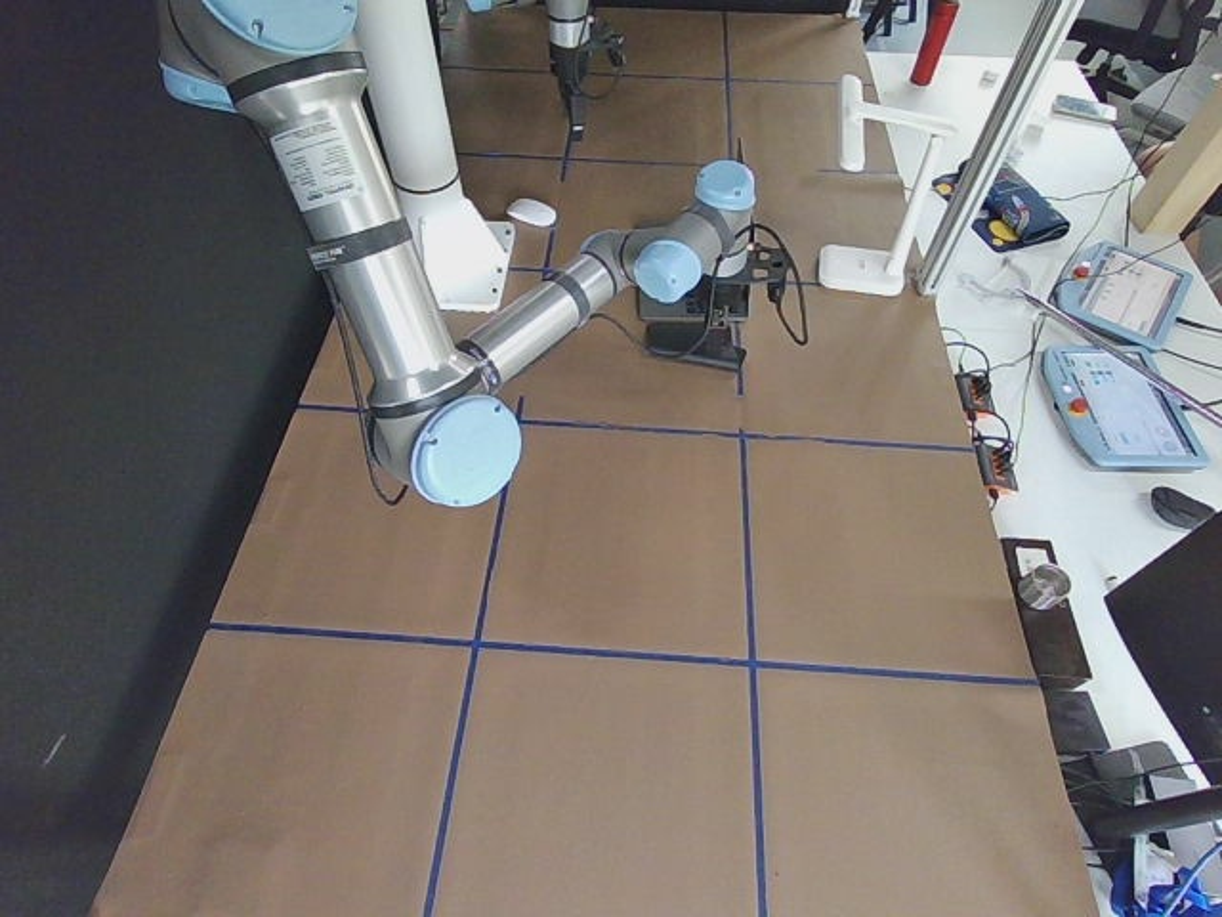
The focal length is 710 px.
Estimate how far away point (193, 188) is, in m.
1.047
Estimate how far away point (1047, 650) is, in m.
1.053
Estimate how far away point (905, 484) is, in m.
1.181
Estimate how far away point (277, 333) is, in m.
1.374
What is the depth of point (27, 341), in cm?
76.6
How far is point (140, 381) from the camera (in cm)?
96.4
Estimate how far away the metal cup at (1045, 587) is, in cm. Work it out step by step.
Actual size: about 6.8 cm
Edges: (1029, 571), (1061, 603)
Apparent size = sqrt((1061 - 1029)^2 + (603 - 571)^2) = 45 px
Distance = focal length * actual size / apparent size = 710 * 6.8 / 45 = 107.3 cm
